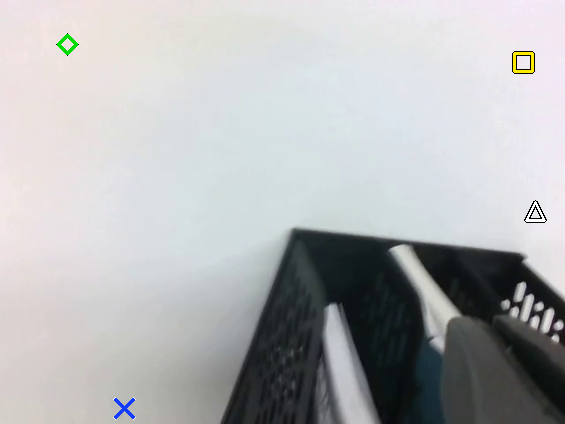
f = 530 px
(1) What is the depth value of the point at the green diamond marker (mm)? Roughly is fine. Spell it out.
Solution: three hundred thirty-six millimetres
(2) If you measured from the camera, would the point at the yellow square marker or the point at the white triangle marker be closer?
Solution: the point at the yellow square marker
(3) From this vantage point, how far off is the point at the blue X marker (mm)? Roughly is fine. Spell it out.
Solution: five hundred twenty-seven millimetres
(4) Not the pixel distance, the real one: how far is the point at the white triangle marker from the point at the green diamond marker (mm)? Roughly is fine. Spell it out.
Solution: four hundred nine millimetres
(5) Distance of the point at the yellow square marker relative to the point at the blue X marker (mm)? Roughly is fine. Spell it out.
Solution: four hundred sixty-eight millimetres
